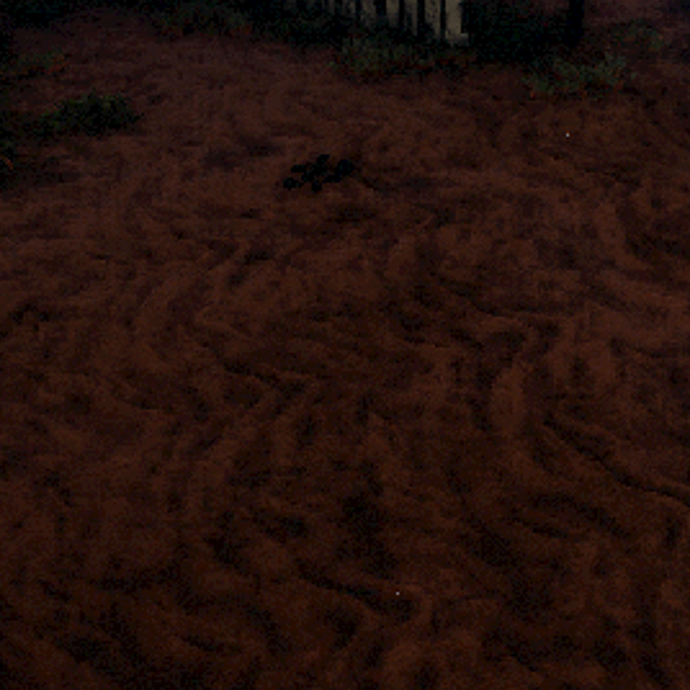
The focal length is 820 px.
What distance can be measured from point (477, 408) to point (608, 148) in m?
3.24

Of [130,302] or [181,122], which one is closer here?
[130,302]

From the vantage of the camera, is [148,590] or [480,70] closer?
[148,590]

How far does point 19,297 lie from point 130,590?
2.24m

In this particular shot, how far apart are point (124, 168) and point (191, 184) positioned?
57 cm

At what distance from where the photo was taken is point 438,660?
2692 millimetres

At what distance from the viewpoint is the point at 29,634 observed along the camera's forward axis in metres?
2.94

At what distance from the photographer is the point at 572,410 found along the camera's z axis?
3.78 metres

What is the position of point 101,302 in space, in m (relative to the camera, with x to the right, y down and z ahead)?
(-1.27, -0.19, 4.68)

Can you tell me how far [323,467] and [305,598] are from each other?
0.71 meters

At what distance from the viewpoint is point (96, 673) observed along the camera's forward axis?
2.78 metres

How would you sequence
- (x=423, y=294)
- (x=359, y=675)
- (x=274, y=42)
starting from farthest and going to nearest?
(x=274, y=42) > (x=423, y=294) > (x=359, y=675)

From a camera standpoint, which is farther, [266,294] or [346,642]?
[266,294]

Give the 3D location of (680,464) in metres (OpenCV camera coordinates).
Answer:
(1.49, 0.53, 3.47)

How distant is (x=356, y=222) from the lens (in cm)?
536

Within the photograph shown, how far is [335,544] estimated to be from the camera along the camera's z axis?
10.5ft

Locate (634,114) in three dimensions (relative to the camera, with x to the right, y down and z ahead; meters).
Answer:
(2.35, -1.81, 6.71)

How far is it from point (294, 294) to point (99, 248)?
4.28 ft

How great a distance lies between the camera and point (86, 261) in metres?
5.04

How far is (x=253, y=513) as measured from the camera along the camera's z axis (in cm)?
336

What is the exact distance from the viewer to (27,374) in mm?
4191

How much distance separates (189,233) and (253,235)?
40 cm

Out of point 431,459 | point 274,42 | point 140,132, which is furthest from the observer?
point 274,42
